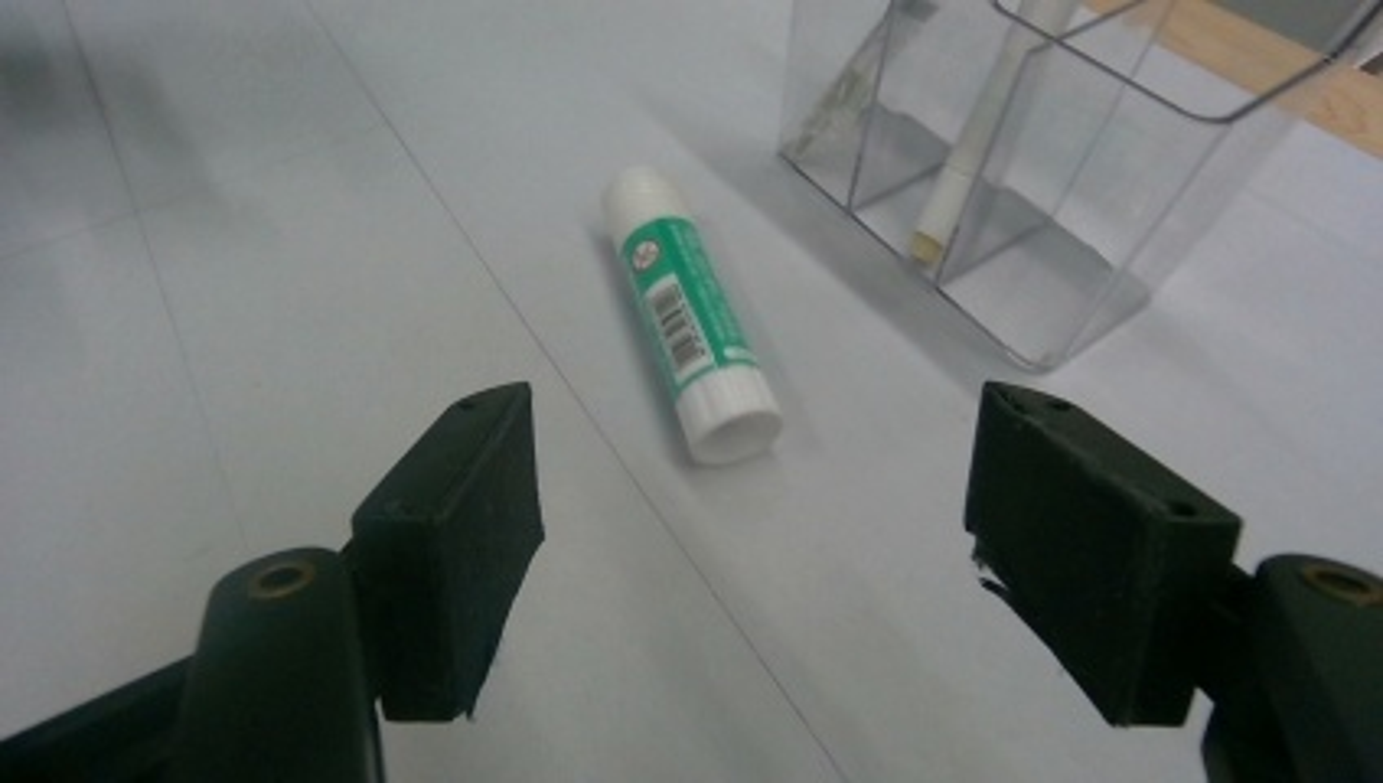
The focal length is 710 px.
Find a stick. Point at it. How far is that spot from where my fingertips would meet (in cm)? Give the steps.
Where the fingertips would meet: pixel (746, 432), depth ≈ 11.2 cm
Stick: pixel (693, 314), depth ≈ 18.9 cm
Forward = object depth - fingertip depth = 18.9 - 11.2 = 7.7 cm
Right of the fingertips ≈ -0.8 cm
Down from the fingertips ≈ -2.7 cm
Straight-line distance = sqrt(forward^2 + right^2 + down^2) = sqrt(7.7^2 + (-0.8)^2 + (-2.7)^2) = 8.2 cm
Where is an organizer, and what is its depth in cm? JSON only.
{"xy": [1045, 181], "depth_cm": 17.1}
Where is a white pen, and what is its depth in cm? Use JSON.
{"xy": [980, 132], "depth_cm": 18.0}
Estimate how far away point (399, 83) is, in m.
0.291
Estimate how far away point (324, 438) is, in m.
0.196
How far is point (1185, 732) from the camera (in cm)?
15.2
